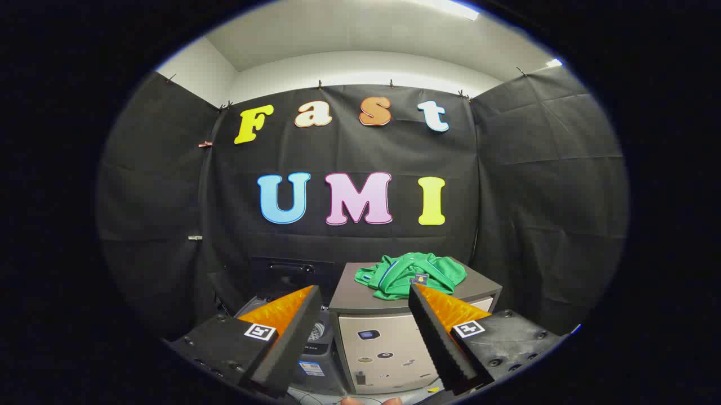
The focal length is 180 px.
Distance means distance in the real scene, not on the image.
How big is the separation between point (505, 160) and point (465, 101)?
620 mm

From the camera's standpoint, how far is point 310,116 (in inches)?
38.35

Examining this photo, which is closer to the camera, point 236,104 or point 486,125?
point 486,125

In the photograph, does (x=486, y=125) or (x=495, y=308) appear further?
(x=486, y=125)

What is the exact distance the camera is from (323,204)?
0.959m

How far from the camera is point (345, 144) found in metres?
0.973

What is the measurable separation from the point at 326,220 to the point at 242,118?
3.480 feet

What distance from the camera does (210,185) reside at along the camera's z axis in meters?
0.910

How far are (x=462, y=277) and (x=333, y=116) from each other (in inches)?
44.11

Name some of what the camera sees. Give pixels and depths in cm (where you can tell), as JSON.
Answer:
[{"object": "person", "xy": [352, 401]}, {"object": "crumpled green garment", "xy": [410, 274], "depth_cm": 39.0}, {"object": "small grey cabinet", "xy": [360, 301], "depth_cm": 34.1}, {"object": "dark top-loading washing machine", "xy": [315, 352]}]

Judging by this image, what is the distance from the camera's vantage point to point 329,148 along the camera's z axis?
0.969m

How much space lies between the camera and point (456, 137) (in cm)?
97.7

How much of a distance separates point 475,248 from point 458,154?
667mm

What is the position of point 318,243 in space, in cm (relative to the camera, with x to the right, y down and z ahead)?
(-24.9, 20.2, 94.8)

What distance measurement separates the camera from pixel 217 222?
909 millimetres

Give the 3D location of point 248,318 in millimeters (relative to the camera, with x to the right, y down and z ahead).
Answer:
(-72, 76, 76)

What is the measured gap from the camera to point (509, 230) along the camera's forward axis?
75.4 centimetres

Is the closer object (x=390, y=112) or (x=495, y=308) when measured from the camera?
(x=495, y=308)
